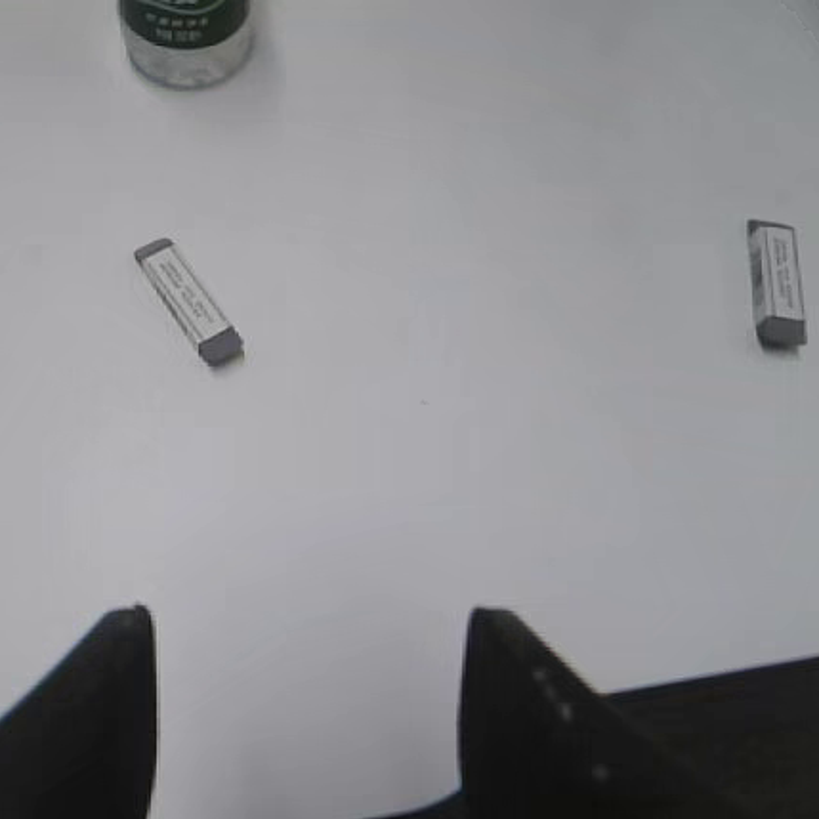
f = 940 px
Q: how far are the fingertips from the bottle?
(A) 0.345 m
(B) 0.180 m
-> A
Please estimate how far the grey-ended white eraser @ (779,319) lies ahead of the gripper tips along its pointing axis.
(A) 0.266 m
(B) 0.504 m
-> A
Sideways move to line up with the grey-ended white eraser @ (779,319), please.
(A) 0.192 m to the right
(B) 0.192 m to the left
-> A
